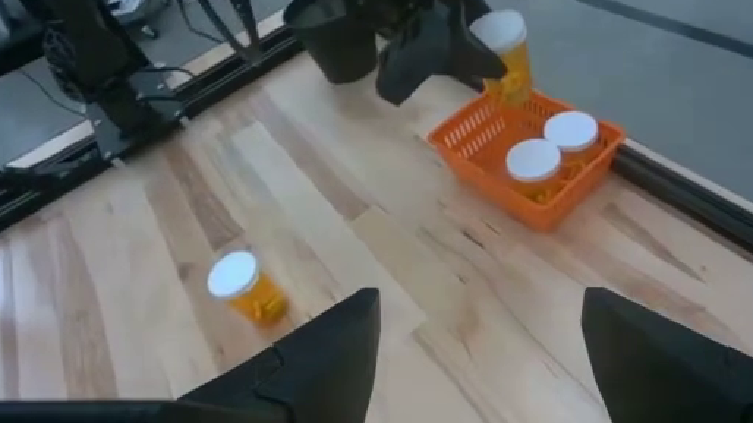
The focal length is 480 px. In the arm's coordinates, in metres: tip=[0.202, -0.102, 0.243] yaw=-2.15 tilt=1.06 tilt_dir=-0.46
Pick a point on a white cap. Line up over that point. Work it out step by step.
White cap: pixel (498, 28)
Spot straight below the gripper: below the image
Error right in the image ~ 0.017 m
Error up in the image ~ 0.288 m
Image right, in the arm's axes = (cos(yaw), sin(yaw)) = (cos(-2.15), sin(-2.15)) = (-0.547, -0.837)
Image up, in the arm's axes = (-sin(yaw), cos(yaw)) = (0.837, -0.547)
Move = error right * image right + error up * image up = 0.017 * (-0.547, -0.837) + 0.288 * (0.837, -0.547) = (0.232, -0.172) m
Target = tip + move = (0.202, -0.102) + (0.232, -0.172) = (0.434, -0.274) m
Length of the move = sqrt(0.232**2 + (-0.172)**2) = 0.289 m
Already lined up (within 0.02 m)? 0.289 >= 0.02, so no
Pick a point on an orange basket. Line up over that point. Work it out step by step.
Orange basket: pixel (475, 138)
Spot straight below the gripper: below the image
Error right in the image ~ -0.020 m
Error up in the image ~ 0.330 m
Image right, in the arm's axes = (cos(yaw), sin(yaw)) = (cos(-2.15), sin(-2.15)) = (-0.547, -0.837)
Image up, in the arm's axes = (-sin(yaw), cos(yaw)) = (0.837, -0.547)
Move = error right * image right + error up * image up = -0.020 * (-0.547, -0.837) + 0.330 * (0.837, -0.547) = (0.287, -0.164) m
Target = tip + move = (0.202, -0.102) + (0.287, -0.164) = (0.489, -0.266) m
Length of the move = sqrt(0.287**2 + (-0.164)**2) = 0.331 m
Already lined up (within 0.02 m)? 0.331 >= 0.02, so no
